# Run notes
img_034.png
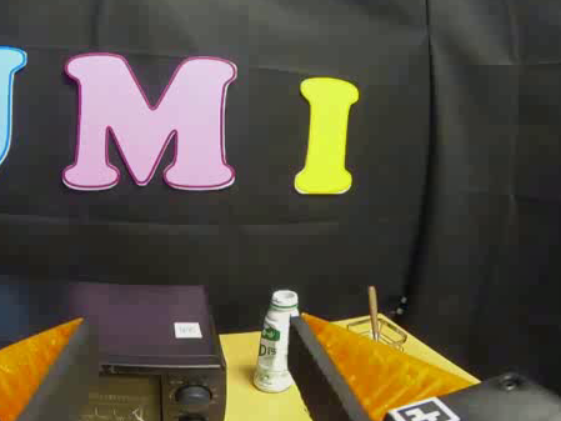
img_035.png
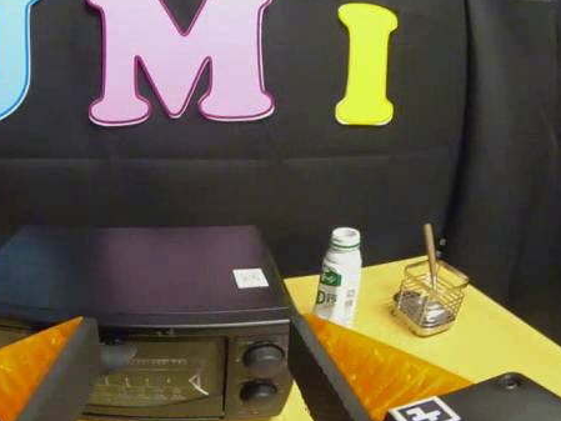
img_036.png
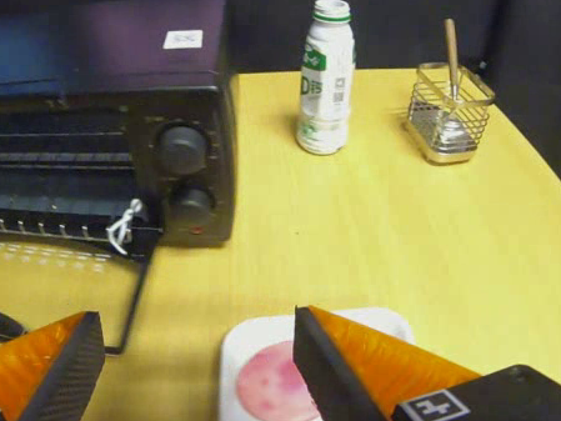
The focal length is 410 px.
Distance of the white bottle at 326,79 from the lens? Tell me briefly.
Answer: Close to 0.418 m.
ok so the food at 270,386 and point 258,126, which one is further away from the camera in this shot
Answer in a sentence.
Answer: Point 258,126 is the more distant one.
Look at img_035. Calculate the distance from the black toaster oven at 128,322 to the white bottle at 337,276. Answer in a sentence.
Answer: They're about 0.295 m apart.
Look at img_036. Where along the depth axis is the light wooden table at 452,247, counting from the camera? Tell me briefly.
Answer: Roughly 0.392 m.
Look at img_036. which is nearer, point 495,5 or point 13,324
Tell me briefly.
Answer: Point 13,324.
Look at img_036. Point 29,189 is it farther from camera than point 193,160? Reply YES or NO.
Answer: YES
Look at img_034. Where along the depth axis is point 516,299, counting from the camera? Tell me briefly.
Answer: 0.943 m, roughly.
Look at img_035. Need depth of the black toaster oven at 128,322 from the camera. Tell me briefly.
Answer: Estimated at 0.312 m.
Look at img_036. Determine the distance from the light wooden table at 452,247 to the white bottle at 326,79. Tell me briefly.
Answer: 0.242 m or so.
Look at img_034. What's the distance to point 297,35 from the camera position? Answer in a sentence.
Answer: It's 0.911 m away.
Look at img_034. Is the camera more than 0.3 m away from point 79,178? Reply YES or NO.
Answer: YES
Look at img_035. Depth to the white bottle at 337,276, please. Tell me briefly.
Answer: 0.532 m from the camera.
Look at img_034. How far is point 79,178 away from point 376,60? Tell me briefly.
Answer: Straight line: 0.823 m.
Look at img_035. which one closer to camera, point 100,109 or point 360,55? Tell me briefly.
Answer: point 100,109
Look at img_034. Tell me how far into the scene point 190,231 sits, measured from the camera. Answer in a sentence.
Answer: It's about 0.867 m away.
